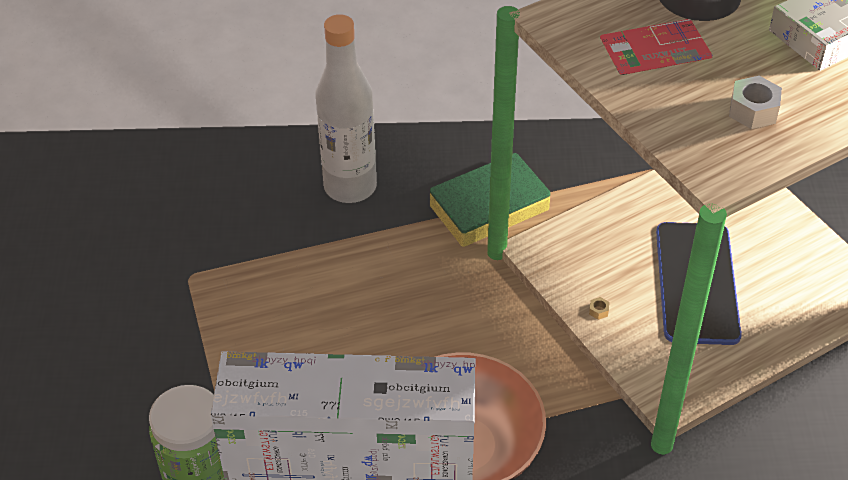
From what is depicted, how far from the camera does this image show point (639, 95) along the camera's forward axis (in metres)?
1.16

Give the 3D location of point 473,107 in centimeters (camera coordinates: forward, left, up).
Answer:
(268.8, -9.7, 25.9)

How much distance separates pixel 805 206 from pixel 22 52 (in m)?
1.83

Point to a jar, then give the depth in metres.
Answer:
(185, 435), 1.157 metres

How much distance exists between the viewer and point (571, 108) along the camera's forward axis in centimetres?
268.4

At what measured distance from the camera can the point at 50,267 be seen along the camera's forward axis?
4.837 ft

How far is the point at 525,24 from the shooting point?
1225 millimetres

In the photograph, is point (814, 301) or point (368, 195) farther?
point (368, 195)

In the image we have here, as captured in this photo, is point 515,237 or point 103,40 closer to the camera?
point 515,237

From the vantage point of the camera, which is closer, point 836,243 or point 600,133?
point 836,243

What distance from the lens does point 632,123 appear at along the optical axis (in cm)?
114.0

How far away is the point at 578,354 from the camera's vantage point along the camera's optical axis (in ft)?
4.57

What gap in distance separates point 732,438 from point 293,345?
44.5 cm

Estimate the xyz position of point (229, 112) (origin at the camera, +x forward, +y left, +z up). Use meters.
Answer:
(2.685, 0.379, 0.249)

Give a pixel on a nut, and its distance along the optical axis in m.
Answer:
[599, 303], 1.410 m

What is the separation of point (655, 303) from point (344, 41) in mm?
415

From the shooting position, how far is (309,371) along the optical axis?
1043mm

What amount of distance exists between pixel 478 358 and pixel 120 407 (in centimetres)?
35.5

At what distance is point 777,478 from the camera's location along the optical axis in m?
1.29
